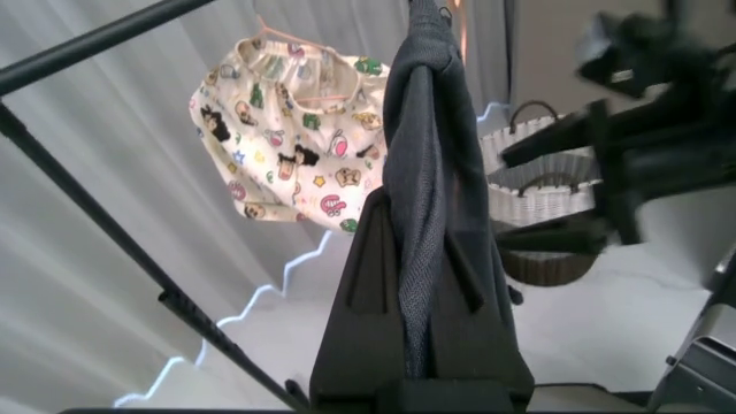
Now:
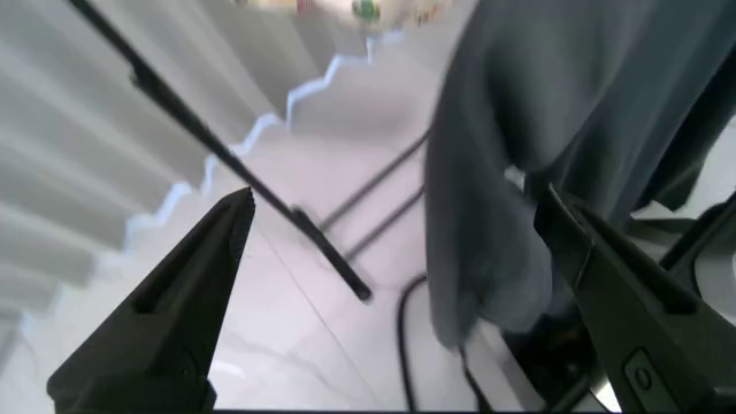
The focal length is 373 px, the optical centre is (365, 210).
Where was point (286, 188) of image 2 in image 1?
[278, 359]
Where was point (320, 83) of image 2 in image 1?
[313, 254]
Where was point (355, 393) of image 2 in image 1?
out of view
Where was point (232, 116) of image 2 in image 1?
[235, 289]
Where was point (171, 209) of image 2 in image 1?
[164, 386]
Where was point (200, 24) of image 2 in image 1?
[212, 217]
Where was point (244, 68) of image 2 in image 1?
[247, 248]
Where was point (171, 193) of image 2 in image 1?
[165, 368]
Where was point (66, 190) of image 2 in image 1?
[61, 375]
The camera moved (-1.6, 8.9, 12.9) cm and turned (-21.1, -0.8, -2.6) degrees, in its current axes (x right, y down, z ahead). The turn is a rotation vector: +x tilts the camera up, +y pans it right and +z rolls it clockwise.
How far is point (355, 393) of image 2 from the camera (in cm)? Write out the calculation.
Same point in image 1: out of view, so can't triangulate
Depth: about 96.1 cm
